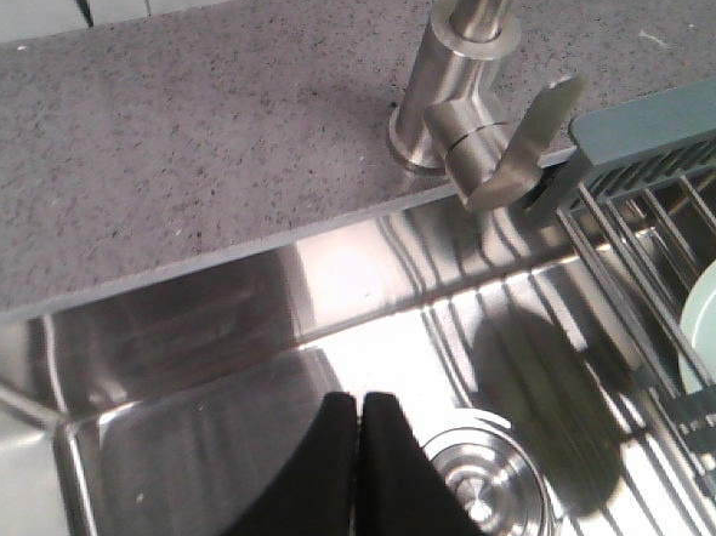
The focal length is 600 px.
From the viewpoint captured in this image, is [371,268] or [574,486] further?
[574,486]

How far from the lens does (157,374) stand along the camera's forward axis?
0.412m

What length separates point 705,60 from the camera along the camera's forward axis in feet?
1.427

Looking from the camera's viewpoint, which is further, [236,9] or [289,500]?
[236,9]

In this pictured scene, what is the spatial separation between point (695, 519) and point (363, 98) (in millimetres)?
415

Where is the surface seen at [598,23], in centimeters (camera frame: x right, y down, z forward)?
(17.2, -17.6, 43.4)

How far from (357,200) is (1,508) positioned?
0.953ft

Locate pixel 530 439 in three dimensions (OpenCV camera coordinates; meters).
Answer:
(0.138, 0.137, 0.492)

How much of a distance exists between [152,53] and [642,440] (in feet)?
1.537

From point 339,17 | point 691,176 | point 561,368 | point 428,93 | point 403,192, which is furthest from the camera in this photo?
point 561,368

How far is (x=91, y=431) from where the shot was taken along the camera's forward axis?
16.57 inches

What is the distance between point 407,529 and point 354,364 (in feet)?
1.391

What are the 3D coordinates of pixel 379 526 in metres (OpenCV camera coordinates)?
(0.002, 0.030, 0.072)

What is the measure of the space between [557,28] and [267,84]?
0.214m

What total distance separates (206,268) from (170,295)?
1.17 inches

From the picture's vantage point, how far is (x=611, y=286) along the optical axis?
385 millimetres

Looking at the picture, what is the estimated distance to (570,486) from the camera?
0.482 meters

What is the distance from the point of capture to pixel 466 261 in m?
0.479

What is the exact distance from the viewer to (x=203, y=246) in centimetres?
30.9

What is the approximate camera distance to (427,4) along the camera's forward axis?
40.9cm

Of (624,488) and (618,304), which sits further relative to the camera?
(624,488)

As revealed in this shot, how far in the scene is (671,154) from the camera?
0.404 meters

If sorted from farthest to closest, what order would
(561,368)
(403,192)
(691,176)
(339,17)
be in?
1. (561,368)
2. (691,176)
3. (339,17)
4. (403,192)
